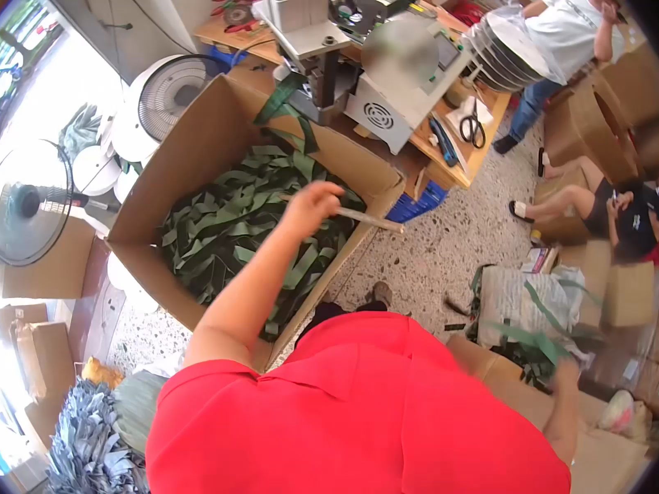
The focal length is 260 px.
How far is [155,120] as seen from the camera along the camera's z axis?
27.19 inches

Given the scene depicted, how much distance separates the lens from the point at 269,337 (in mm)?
743

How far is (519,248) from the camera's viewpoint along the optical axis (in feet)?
4.671

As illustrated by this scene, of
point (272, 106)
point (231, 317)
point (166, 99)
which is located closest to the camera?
point (231, 317)

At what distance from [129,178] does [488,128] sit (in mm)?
1401

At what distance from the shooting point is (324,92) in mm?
374

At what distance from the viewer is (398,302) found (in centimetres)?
133.7

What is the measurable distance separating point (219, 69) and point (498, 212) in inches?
70.24

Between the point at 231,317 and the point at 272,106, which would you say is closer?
the point at 231,317

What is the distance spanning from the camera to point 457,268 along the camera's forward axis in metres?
1.366

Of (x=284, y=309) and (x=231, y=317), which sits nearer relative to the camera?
(x=231, y=317)

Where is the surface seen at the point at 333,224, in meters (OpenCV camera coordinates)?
(0.014, -0.079, 0.891)

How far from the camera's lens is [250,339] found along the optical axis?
340 millimetres

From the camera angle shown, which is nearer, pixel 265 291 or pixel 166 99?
pixel 265 291

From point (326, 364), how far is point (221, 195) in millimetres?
868

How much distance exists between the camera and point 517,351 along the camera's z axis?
105.8 cm

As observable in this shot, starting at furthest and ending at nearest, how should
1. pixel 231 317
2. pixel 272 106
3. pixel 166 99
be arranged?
pixel 166 99 → pixel 272 106 → pixel 231 317

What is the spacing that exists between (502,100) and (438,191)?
0.465 m

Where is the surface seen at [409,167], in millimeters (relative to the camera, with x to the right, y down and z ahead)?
(240, -237, 709)

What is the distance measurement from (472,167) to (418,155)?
17.4 cm

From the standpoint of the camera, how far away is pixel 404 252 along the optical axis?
1.353m

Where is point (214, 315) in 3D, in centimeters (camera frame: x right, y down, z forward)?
(-15.8, 9.4, 31.6)

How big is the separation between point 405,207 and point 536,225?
47.78 inches
